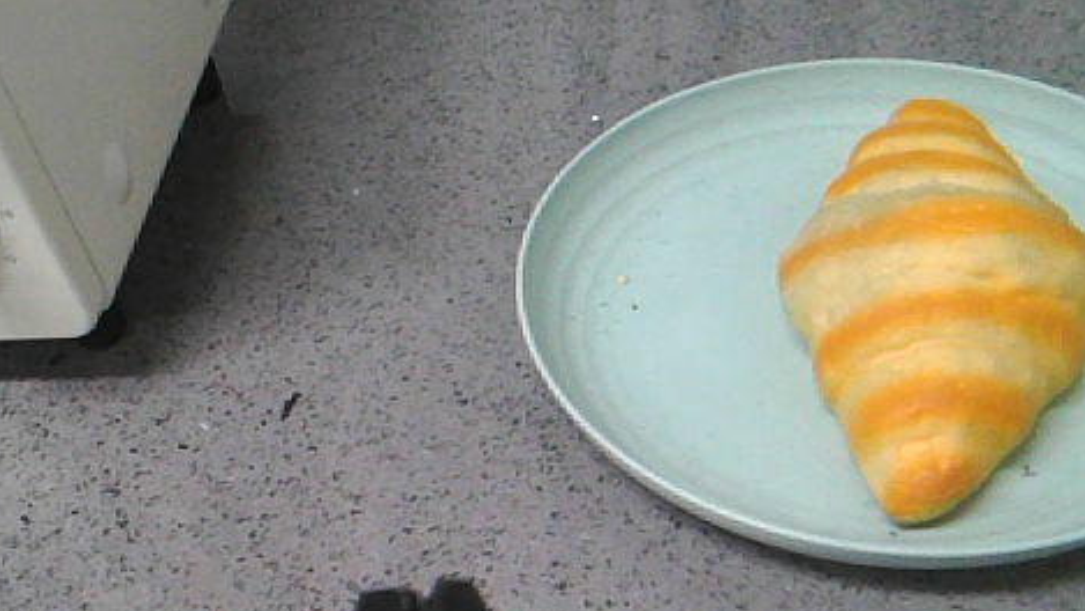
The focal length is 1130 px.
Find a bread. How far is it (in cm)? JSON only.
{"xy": [949, 299], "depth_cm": 28.3}
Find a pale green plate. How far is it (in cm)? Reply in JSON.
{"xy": [662, 341], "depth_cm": 34.3}
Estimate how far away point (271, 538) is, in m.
0.320
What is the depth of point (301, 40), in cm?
50.9
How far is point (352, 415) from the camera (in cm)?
34.8
